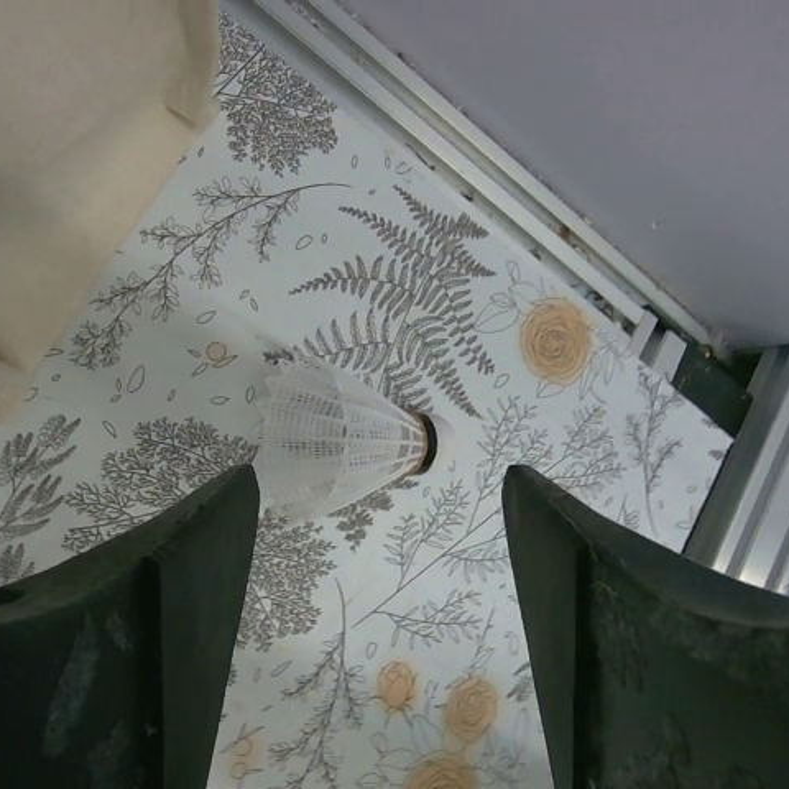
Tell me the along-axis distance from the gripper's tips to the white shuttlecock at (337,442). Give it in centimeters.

4.6 cm

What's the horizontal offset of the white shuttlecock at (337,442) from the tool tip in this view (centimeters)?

left 1.3 cm

